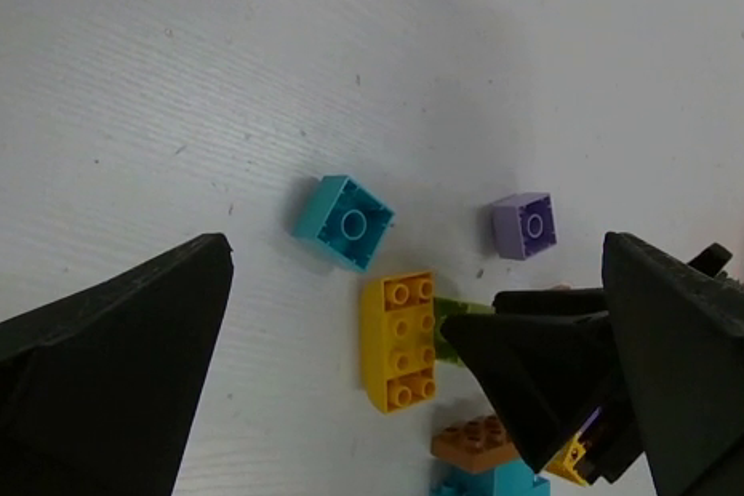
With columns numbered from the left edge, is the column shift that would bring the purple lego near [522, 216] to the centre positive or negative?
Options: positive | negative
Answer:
negative
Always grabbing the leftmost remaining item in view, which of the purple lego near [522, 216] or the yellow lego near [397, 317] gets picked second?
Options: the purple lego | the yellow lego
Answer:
the purple lego
